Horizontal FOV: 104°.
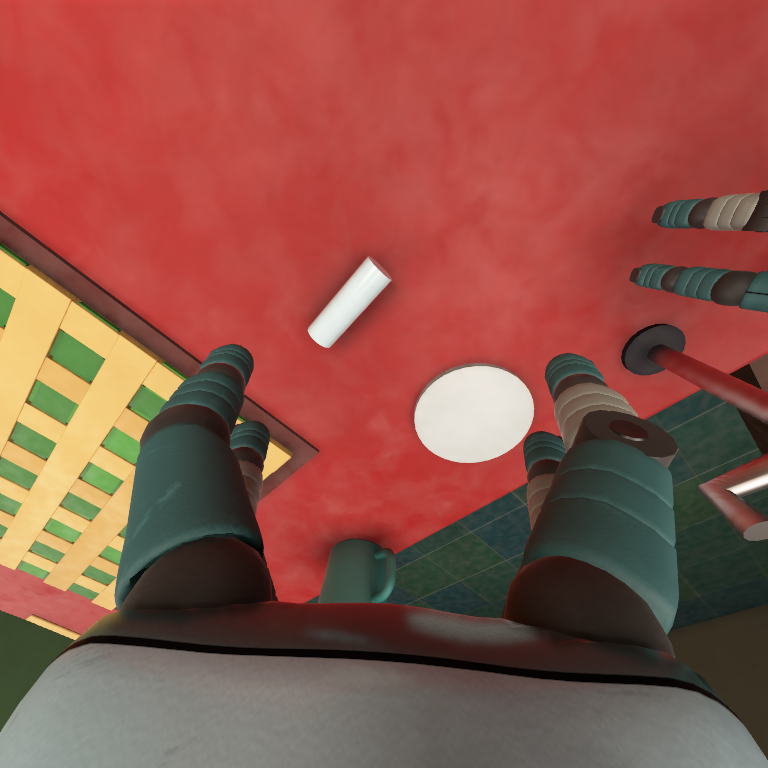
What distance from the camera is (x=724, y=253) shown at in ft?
0.75

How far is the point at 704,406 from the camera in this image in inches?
44.24

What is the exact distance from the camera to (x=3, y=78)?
0.664 ft

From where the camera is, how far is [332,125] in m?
0.20

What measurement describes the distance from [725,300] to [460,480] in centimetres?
26.9

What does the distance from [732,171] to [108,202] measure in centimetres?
46.1

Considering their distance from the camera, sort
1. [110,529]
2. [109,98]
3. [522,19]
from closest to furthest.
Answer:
[522,19]
[109,98]
[110,529]

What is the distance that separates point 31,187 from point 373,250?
0.27 meters

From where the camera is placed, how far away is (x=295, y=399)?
314mm

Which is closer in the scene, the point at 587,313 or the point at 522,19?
the point at 522,19

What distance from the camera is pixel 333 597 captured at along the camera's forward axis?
35.2 centimetres

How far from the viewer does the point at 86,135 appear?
0.21 meters

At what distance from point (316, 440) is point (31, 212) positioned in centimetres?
30.9

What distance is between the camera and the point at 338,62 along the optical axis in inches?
7.47

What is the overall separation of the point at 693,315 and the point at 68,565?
2.836ft

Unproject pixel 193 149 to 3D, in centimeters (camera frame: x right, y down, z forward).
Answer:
(-13.9, -17.1, 21.6)

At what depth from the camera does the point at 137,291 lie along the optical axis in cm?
26.8

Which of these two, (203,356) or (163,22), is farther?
(203,356)

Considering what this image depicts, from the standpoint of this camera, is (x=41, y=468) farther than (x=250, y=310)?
Yes

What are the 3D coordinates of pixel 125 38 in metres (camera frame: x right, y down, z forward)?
(-0.166, -0.221, 0.190)

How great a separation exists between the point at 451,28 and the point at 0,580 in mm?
989

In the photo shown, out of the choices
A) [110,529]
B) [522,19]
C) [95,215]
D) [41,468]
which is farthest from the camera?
[110,529]

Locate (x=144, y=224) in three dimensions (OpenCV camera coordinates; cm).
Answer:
(-19.5, -13.0, 24.1)
